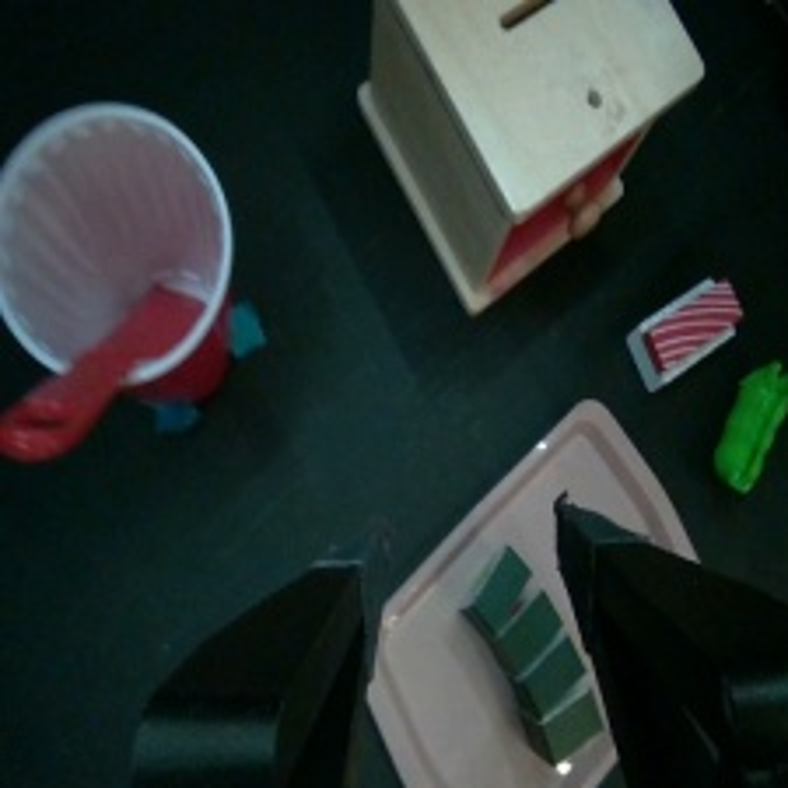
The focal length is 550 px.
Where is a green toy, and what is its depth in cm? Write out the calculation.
Pixel: (754, 429)
Edges: (730, 417), (776, 434)
Size in the image = √((776 − 730)² + (434 − 417)²) = 49 px
Physical size ≈ 3.5 cm
Distance = focal length × physical size / size in the image = 550 × 3.5 / 49 = 39.3 cm
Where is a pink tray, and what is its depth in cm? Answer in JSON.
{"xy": [439, 719], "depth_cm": 34.3}
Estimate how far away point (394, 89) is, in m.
0.36
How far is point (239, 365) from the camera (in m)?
0.36
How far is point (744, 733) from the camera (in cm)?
7.1
